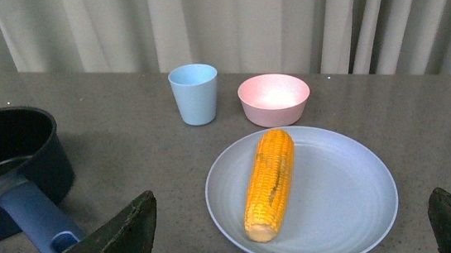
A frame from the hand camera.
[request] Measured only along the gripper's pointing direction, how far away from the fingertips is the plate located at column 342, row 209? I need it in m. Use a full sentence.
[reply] Measured along the approach axis, the fingertips are short of the plate located at column 342, row 209 by 0.213 meters.
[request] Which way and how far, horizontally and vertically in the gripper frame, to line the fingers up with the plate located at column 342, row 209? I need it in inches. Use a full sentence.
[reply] The in-plane displacement from the gripper axis to the plate located at column 342, row 209 amounts to 3.3 inches to the right and 8.4 inches down.
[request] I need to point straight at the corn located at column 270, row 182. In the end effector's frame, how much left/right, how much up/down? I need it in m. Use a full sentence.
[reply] To center the corn located at column 270, row 182 on the tool axis, the gripper moves 0.002 meters to the left and 0.170 meters down.
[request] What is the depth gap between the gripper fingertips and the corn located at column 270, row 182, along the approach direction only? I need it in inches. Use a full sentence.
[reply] The approach depth from the fingertips to the corn located at column 270, row 182 is about 8.3 inches.
